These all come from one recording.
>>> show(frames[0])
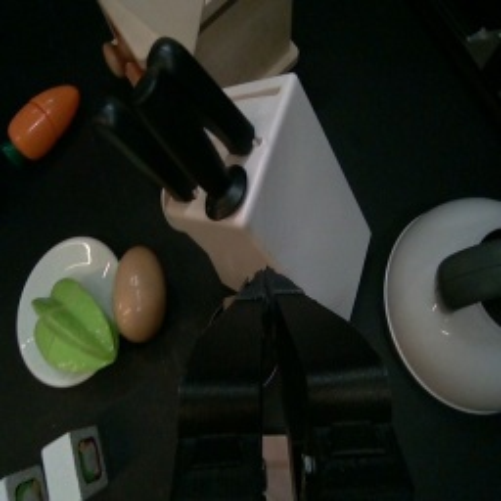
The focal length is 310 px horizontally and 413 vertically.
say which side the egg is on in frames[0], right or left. left
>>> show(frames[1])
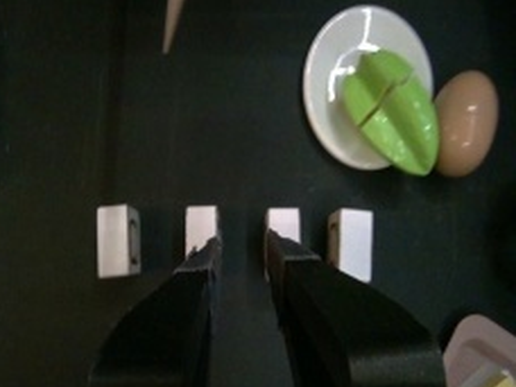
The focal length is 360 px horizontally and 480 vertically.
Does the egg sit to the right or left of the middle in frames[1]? right
